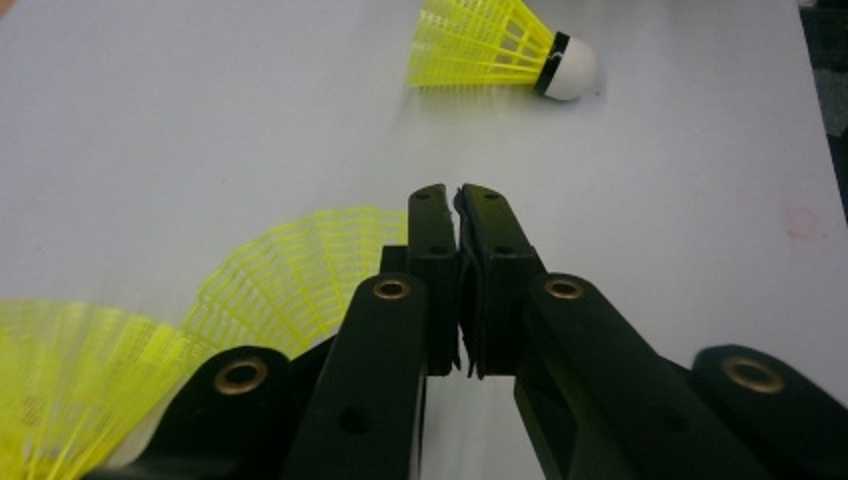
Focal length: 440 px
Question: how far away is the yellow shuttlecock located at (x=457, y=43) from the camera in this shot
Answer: 18.7 centimetres

